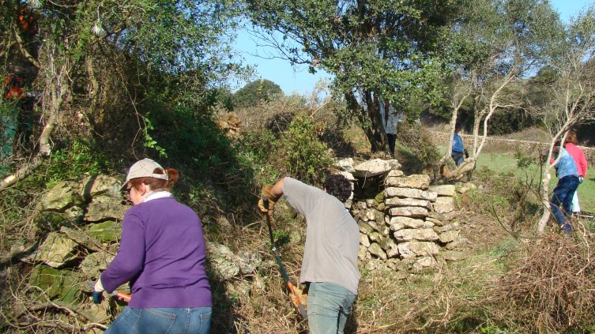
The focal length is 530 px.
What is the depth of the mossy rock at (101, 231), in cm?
479.7
